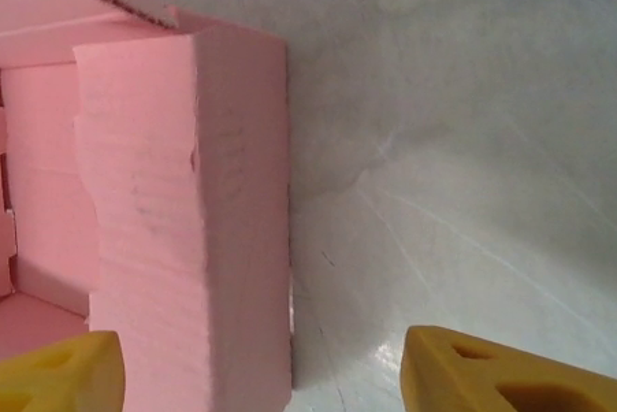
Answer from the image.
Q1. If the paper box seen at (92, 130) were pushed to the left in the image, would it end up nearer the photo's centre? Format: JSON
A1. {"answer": "no"}

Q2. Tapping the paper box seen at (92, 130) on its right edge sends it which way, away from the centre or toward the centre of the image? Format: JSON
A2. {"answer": "away from the centre"}

